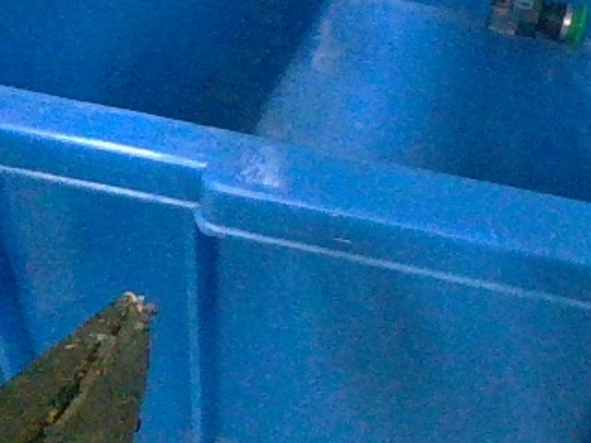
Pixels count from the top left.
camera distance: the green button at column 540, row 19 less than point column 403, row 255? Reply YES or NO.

NO.

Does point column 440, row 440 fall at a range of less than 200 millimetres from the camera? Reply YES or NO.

NO.

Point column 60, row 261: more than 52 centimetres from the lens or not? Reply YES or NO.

NO.

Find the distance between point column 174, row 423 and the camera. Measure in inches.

11

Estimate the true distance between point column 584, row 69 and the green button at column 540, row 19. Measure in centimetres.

5

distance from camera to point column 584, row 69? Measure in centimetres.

57

